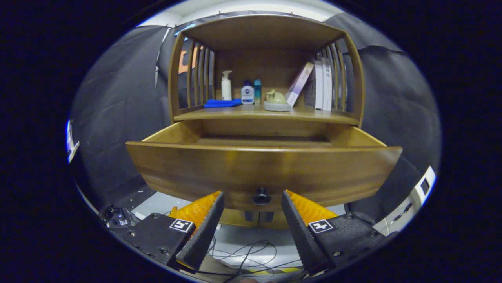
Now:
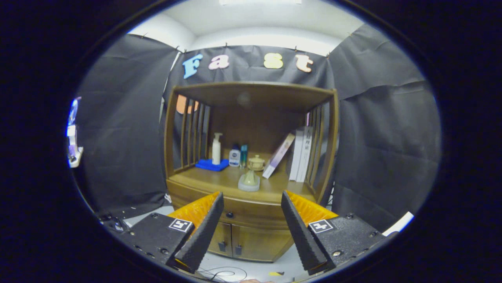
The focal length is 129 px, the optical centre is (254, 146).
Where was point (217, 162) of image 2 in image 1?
[229, 99]
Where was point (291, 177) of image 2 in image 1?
[316, 106]
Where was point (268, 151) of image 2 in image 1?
[284, 85]
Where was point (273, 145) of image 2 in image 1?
[288, 78]
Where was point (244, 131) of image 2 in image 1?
[255, 69]
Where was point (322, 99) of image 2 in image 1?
[334, 36]
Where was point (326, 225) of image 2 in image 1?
on the gripper
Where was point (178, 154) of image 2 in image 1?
hidden
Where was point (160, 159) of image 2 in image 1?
[161, 125]
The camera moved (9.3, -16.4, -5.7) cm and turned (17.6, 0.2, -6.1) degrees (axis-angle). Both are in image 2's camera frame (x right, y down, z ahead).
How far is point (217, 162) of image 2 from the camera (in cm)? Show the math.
In image 1: (229, 99)
Lens distortion: too large to triangulate
Estimated depth: about 64.5 cm
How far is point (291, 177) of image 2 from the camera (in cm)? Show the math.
In image 1: (316, 106)
Lens distortion: too large to triangulate
Estimated depth: about 52.3 cm
